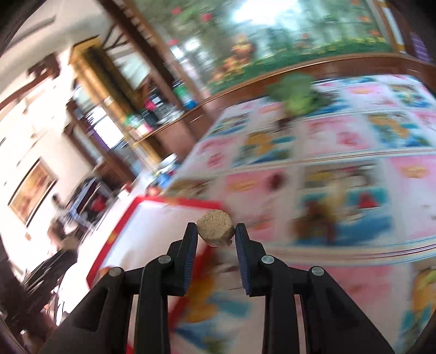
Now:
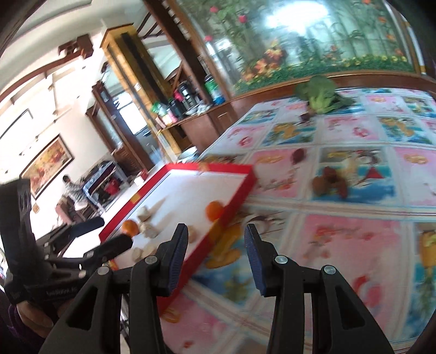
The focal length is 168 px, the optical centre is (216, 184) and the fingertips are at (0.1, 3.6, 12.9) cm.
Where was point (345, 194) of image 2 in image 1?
[331, 235]
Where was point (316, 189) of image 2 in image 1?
[297, 229]
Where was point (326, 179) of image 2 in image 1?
[308, 213]
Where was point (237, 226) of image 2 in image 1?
[210, 278]
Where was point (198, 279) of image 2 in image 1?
[181, 332]
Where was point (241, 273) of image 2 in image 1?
[218, 329]
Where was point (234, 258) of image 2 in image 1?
[210, 314]
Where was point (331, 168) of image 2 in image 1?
[315, 197]
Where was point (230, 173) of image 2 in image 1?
[199, 208]
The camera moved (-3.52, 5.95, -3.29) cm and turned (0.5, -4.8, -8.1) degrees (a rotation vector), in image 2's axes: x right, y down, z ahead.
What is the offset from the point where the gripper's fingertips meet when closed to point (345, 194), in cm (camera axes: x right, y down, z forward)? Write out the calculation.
In image 1: (331, 235)
Lens distortion: too large to triangulate
Estimated depth ≈ 16.0 cm
Right of the camera ≈ 15.7 cm
Down from the camera ≈ 1.3 cm
Offset = (right, down, depth) - fingertips = (15.7, 1.3, 16.0) - (0.1, 3.6, 12.9) = (15.6, -2.3, 3.1) cm
Between the fingers? no
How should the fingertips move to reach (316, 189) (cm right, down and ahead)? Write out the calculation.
In image 1: (297, 229)
Lens distortion: too large to triangulate
Estimated depth ≈ 18.6 cm
Right of the camera ≈ 12.7 cm
Down from the camera ≈ 0.7 cm
Offset = (right, down, depth) - fingertips = (12.7, 0.7, 18.6) - (0.1, 3.6, 12.9) = (12.6, -2.9, 5.7) cm
Between the fingers? no
